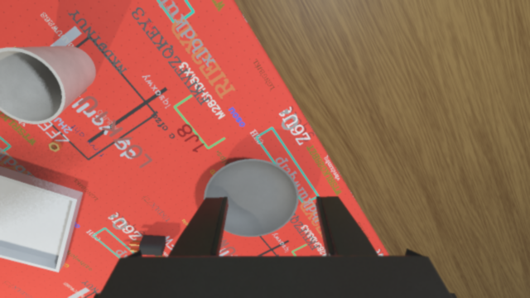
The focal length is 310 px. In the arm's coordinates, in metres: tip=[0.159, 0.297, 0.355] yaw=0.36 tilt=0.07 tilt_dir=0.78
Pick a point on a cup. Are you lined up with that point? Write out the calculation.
Cup: pixel (38, 84)
Where the gripper would land: (254, 57)
Gap right in the image ≈ -0.254 m
Gap up in the image ≈ -0.017 m
Image right, in the arm's axes = (cos(yaw), sin(yaw)) = (cos(0.36), sin(0.36)) = (0.936, 0.352)
Image up, in the arm's axes = (-sin(yaw), cos(yaw)) = (-0.352, 0.936)
Move = gap right × image right + gap up × image up = -0.254 × (0.936, 0.352) + (-0.017) × (-0.352, 0.936) = (-0.232, -0.105) m
Target = tip + move = (0.159, 0.297) + (-0.232, -0.105) = (-0.073, 0.192) m
Length of the move = √((-0.232)² + (-0.105)²) = 0.255 m
Lined up (within 0.02 m)? 0.255 ≥ 0.02, so no
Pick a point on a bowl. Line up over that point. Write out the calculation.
Bowl: pixel (254, 196)
Where the gripper would land: (254, 57)
Gap right in the image ≈ -0.008 m
Gap up in the image ≈ -0.212 m
Image right, in the arm's axes = (cos(yaw), sin(yaw)) = (cos(0.36), sin(0.36)) = (0.936, 0.352)
Image up, in the arm's axes = (-sin(yaw), cos(yaw)) = (-0.352, 0.936)
Move = gap right × image right + gap up × image up = -0.008 × (0.936, 0.352) + (-0.212) × (-0.352, 0.936) = (0.067, -0.201) m
Target = tip + move = (0.159, 0.297) + (0.067, -0.201) = (0.226, 0.096) m
Length of the move = √(0.067² + (-0.201)²) = 0.212 m
Lined up before the move (within 0.02 m)? 0.212 ≥ 0.02, so no
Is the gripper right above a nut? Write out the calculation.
Nut: pixel (54, 147)
Where the gripper would land: (254, 57)
Gap right in the image ≈ -0.286 m
Gap up in the image ≈ -0.113 m
Image right, in the arm's axes = (cos(yaw), sin(yaw)) = (cos(0.36), sin(0.36)) = (0.936, 0.352)
Image up, in the arm's axes = (-sin(yaw), cos(yaw)) = (-0.352, 0.936)
Move = gap right × image right + gap up × image up = -0.286 × (0.936, 0.352) + (-0.113) × (-0.352, 0.936) = (-0.228, -0.206) m
Target = tip + move = (0.159, 0.297) + (-0.228, -0.206) = (-0.069, 0.091) m
Length of the move = √((-0.228)² + (-0.206)²) = 0.307 m
Lined up (within 0.02 m)? 0.307 ≥ 0.02, so no
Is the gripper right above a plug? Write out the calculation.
Plug: pixel (150, 245)
Where the gripper would land: (254, 57)
Gap right in the image ≈ -0.177 m
Gap up in the image ≈ -0.281 m
Image right, in the arm's axes = (cos(yaw), sin(yaw)) = (cos(0.36), sin(0.36)) = (0.936, 0.352)
Image up, in the arm's axes = (-sin(yaw), cos(yaw)) = (-0.352, 0.936)
Move = gap right × image right + gap up × image up = -0.177 × (0.936, 0.352) + (-0.281) × (-0.352, 0.936) = (-0.067, -0.325) m
Target = tip + move = (0.159, 0.297) + (-0.067, -0.325) = (0.092, -0.028) m
Length of the move = √((-0.067)² + (-0.325)²) = 0.332 m
Lined up (within 0.02 m)? 0.332 ≥ 0.02, so no
